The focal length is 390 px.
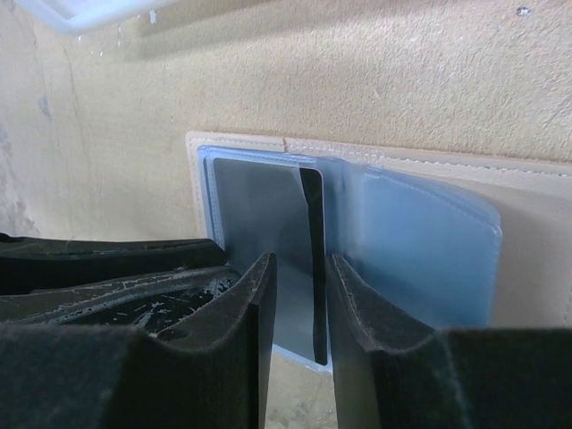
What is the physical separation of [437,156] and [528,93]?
29 millimetres

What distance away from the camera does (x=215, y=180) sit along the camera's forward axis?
0.175 m

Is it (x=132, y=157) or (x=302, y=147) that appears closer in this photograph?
(x=302, y=147)

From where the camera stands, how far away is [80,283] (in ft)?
0.492

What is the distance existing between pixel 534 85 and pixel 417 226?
50mm

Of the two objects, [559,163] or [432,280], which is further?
[432,280]

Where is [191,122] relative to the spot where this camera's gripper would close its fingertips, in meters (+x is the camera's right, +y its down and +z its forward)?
(-0.050, -0.061, 0.036)

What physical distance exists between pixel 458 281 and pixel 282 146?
0.081 metres

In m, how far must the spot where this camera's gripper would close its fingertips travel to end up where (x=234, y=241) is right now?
0.042

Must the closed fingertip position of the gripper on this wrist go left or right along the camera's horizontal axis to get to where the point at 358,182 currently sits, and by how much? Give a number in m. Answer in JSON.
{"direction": "right", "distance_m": 0.019}

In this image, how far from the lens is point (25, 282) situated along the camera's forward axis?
0.142 meters

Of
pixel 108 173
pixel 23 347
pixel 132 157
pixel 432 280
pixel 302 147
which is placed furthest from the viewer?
pixel 108 173

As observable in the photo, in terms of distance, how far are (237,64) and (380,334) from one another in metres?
0.123

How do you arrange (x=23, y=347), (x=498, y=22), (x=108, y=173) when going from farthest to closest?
(x=108, y=173), (x=498, y=22), (x=23, y=347)

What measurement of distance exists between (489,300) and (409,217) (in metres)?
0.035

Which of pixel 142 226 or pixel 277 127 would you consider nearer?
pixel 277 127

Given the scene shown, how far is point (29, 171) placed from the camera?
1.128 ft

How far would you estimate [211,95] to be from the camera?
6.73 inches

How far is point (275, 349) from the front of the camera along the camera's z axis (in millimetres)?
186

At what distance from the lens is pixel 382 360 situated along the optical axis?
4.7 centimetres

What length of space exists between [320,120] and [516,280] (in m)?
0.082

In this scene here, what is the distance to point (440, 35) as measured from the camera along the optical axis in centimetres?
10.6

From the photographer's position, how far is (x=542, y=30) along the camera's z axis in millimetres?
91

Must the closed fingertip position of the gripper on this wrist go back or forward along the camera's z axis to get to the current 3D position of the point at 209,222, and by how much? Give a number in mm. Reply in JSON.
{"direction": "forward", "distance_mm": 41}

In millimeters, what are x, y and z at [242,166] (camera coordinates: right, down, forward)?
(-18, -20, 162)

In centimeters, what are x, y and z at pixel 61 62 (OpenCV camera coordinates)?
(-13.9, -9.4, 24.7)

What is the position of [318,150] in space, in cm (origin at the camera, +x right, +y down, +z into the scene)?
(1.2, -2.3, 14.3)
